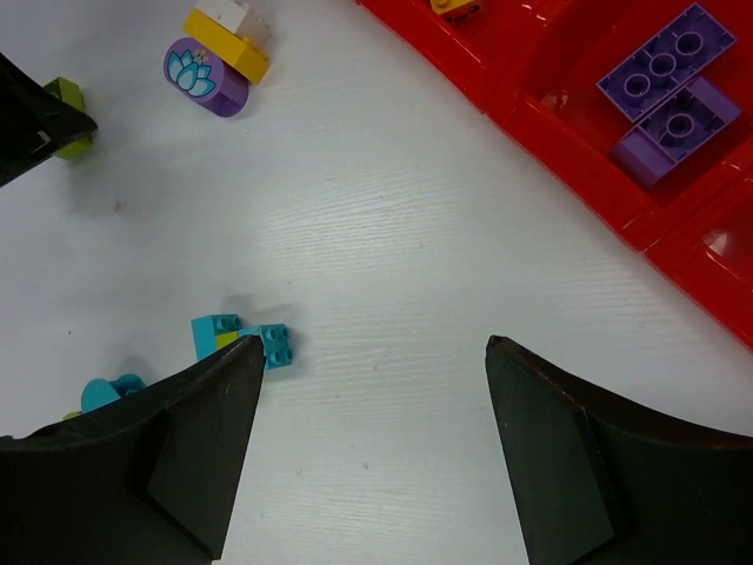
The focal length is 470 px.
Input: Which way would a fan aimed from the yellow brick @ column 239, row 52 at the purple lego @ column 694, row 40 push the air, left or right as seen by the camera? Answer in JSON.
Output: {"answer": "right"}
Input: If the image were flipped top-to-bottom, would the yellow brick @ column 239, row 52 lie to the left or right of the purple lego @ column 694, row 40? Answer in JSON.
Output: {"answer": "left"}
